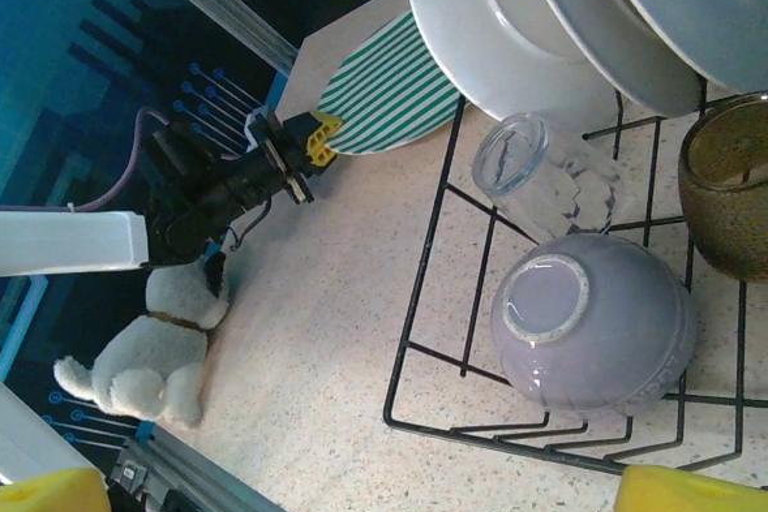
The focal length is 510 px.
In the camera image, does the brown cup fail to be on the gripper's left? Yes
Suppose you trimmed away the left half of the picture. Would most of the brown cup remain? Yes
